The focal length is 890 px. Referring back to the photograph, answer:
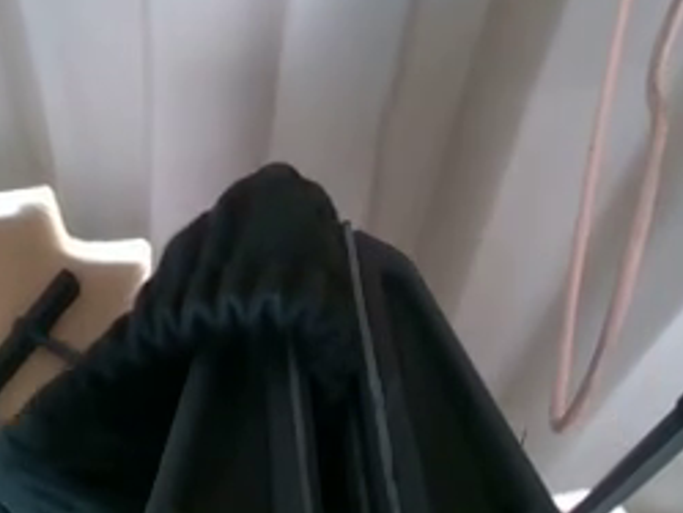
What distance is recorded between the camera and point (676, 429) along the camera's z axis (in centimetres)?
57.0

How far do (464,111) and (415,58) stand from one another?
7.5cm

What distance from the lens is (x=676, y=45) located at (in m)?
0.734

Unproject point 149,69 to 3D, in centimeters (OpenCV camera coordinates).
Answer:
(-21.6, -20.9, 99.7)

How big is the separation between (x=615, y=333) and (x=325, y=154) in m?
0.348

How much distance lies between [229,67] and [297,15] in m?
0.231

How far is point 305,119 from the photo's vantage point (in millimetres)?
850

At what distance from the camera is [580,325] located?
1.029 meters

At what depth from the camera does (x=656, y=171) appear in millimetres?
818

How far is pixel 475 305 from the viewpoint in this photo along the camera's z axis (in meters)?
1.028

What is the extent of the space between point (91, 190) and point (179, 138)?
1.112 ft

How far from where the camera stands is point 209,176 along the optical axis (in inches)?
43.88

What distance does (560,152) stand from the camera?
82.9 cm

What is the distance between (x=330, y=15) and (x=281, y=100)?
98mm

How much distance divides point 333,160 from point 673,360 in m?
0.400

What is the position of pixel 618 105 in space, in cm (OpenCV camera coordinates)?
(23.3, -12.7, 78.6)

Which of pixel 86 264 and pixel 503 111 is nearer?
pixel 503 111

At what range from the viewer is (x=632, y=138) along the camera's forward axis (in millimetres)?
821

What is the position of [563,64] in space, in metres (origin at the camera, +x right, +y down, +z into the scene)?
(0.174, -0.150, 0.728)
